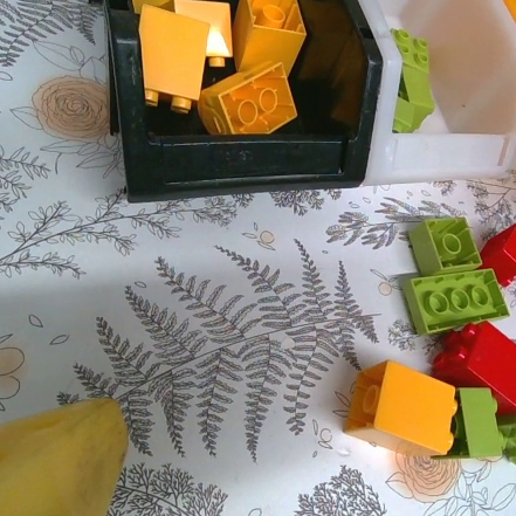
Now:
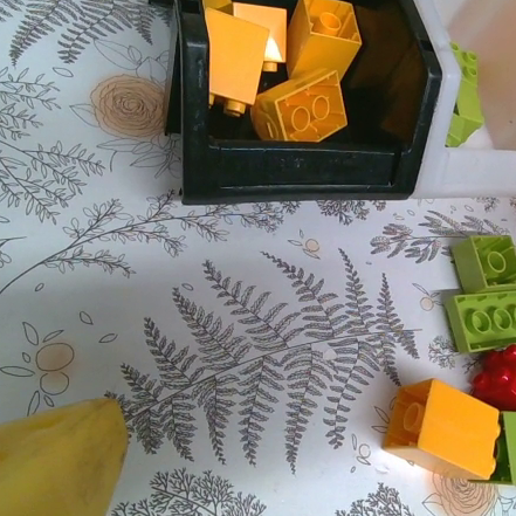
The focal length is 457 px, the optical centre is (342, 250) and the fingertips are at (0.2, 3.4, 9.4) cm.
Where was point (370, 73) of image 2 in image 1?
[317, 63]
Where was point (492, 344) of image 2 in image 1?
[450, 324]
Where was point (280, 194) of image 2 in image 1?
[229, 188]
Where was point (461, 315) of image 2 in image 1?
[418, 297]
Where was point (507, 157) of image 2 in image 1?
[457, 140]
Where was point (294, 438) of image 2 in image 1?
[254, 427]
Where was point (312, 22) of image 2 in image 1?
[255, 15]
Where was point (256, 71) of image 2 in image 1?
[198, 67]
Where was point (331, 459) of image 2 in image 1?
[293, 445]
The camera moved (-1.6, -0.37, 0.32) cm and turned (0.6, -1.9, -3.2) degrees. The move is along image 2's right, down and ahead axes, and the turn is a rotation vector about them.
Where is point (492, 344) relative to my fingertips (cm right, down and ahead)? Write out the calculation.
In image 1: (450, 324)
Lens distortion: small
With the camera's turn undone = (450, 324) rotated by (-0.6, 1.9, 3.2) degrees = (462, 336)
Parallax in x = 462 - 492 = -30 px
Pixels from centre = 462 - 342 = 120 px
Depth = (focal length * move right - pixels from centre * move ahead) / parallax = (457 * (-1.6) - 120 * 0.32) / (-30) = (-731.2 - 38.4) / (-30) = -769.6 / (-30) = 25.7 cm
Right of the camera = (x - centre x) * depth / focal length = (492 - 342) * 25.7 / 457 = 8.4 cm
Down from the camera = (y - centre y) * depth / focal length = (344 - 250) * 25.7 / 457 = 5.3 cm
Offset = (right, down, depth) - fingertips = (8.4, 5.3, 25.7) - (0.2, 3.4, 9.4) = (8.2, 1.9, 16.3) cm
Between the fingers? no
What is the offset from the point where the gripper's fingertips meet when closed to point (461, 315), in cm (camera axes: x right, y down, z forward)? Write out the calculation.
In image 1: (418, 297)
Lens distortion: small
With the camera's turn undone = (418, 297) rotated by (-0.6, 1.9, 3.2) degrees = (431, 307)
Parallax in x = 431 - 461 = -30 px
Pixels from centre = 431 - 342 = 89 px
Depth = (focal length * move right - pixels from centre * move ahead) / parallax = (457 * (-1.6) - 89 * 0.32) / (-30) = (-731.2 - 28.48) / (-30) = -759.68 / (-30) = 25.3 cm
Right of the camera = (x - centre x) * depth / focal length = (461 - 342) * 25.3 / 457 = 6.6 cm
Down from the camera = (y - centre y) * depth / focal length = (315 - 250) * 25.3 / 457 = 3.6 cm
Offset = (right, down, depth) - fingertips = (6.6, 3.6, 25.3) - (0.2, 3.4, 9.4) = (6.4, 0.2, 15.9) cm
Between the fingers? no
